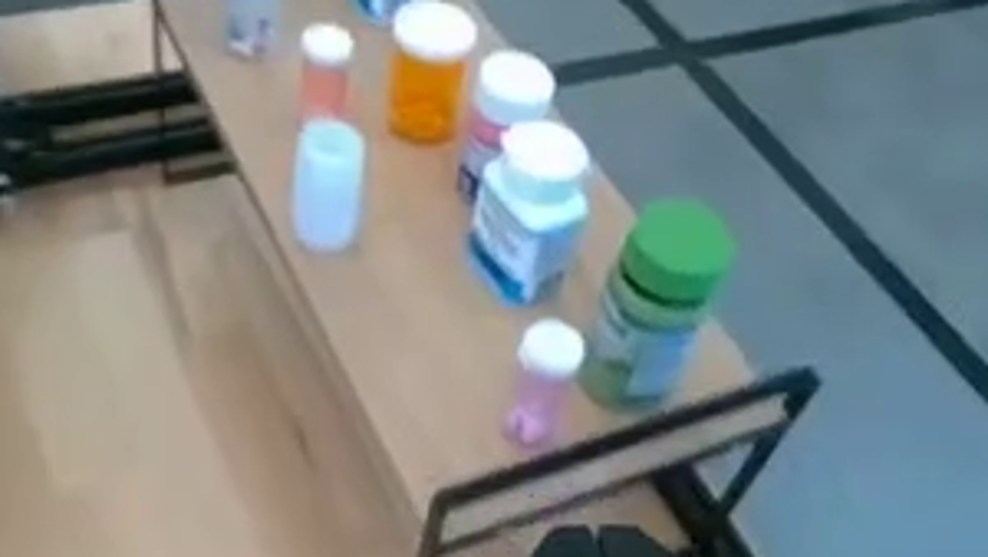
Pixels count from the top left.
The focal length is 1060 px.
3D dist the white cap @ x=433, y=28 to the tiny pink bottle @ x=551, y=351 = 8.7 inches
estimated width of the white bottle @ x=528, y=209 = 2.1 inches
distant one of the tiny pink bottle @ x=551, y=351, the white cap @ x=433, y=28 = the white cap
